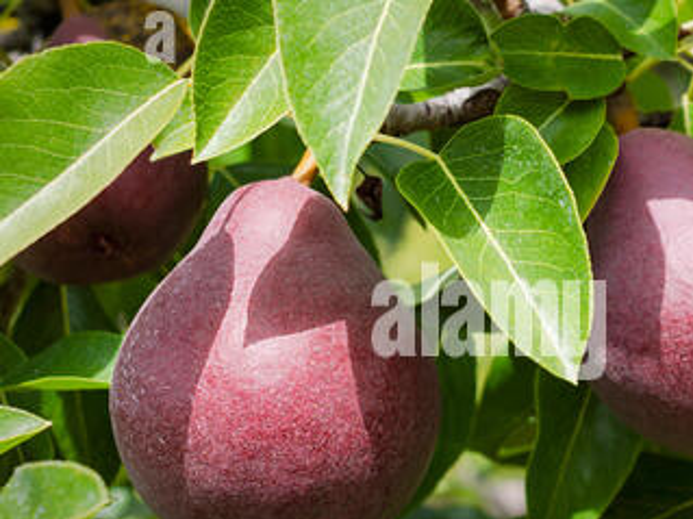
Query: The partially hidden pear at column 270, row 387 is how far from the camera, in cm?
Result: 46.8cm.
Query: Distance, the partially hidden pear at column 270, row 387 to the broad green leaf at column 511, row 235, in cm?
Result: 6.8cm.
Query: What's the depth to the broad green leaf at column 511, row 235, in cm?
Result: 47.3cm.
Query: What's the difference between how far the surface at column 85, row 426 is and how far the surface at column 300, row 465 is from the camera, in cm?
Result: 9.2cm.
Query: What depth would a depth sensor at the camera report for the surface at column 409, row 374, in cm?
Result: 49.0cm.
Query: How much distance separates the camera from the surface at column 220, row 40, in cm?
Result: 46.8cm.
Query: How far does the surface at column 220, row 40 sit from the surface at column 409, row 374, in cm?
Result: 9.3cm.
